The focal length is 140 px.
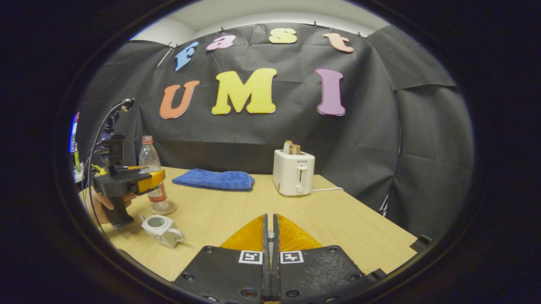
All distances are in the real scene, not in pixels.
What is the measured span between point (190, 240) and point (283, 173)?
0.361m

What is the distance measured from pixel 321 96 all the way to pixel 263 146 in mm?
397

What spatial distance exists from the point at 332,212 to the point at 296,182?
16.5cm

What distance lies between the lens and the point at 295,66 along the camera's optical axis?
0.550 m

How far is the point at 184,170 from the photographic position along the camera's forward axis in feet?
2.362

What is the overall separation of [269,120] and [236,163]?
0.293m

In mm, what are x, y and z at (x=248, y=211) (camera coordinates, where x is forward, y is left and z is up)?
(362, 52, -145)

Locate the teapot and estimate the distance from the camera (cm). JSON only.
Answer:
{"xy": [160, 230], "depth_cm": 14.7}

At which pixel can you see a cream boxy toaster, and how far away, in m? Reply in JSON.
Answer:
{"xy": [294, 172], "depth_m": 0.448}

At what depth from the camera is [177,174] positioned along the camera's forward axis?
0.636 m

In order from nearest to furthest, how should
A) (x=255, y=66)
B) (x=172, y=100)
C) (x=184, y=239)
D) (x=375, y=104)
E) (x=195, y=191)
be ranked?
(x=184, y=239) → (x=195, y=191) → (x=375, y=104) → (x=255, y=66) → (x=172, y=100)

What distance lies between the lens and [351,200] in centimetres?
41.2

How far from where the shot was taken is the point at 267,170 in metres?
0.707

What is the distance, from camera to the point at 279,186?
0.502m

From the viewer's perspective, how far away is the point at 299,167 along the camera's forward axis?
437mm

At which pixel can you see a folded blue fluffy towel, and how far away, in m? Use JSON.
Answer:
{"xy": [215, 179], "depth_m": 0.547}

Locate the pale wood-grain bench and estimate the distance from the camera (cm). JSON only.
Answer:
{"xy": [338, 220], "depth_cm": 30.2}

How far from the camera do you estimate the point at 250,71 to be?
588 mm

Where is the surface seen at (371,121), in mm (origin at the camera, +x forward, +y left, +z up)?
(539, -537, 253)

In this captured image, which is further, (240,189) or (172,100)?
(172,100)

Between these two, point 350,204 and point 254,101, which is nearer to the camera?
point 350,204
